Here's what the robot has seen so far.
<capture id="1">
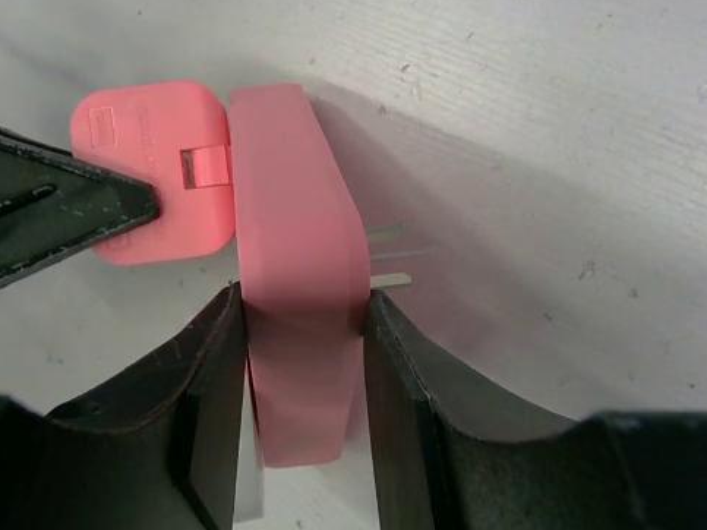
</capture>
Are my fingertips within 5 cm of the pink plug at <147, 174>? No.
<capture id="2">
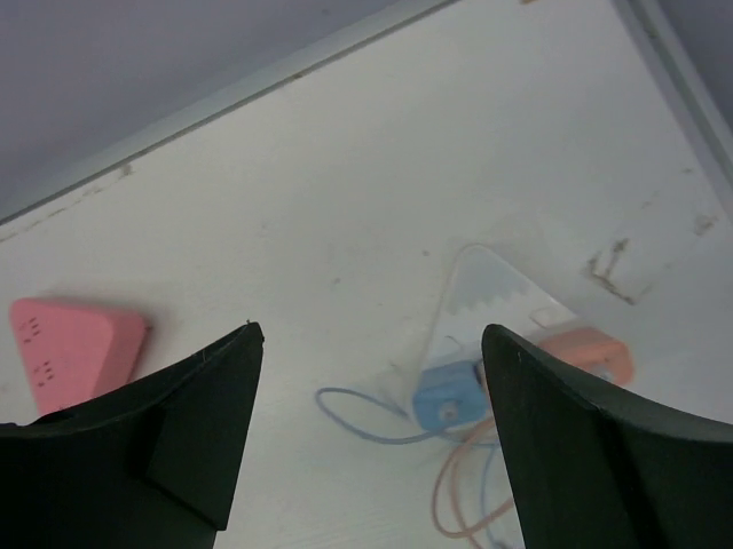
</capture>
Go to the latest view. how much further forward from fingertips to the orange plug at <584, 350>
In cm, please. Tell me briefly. 5.2 cm.
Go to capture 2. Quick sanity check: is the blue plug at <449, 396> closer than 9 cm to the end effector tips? No.
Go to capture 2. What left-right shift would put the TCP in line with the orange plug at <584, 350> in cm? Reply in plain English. 12.1 cm right to line up with the orange plug at <584, 350>.
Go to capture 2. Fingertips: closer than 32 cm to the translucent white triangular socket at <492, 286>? Yes.
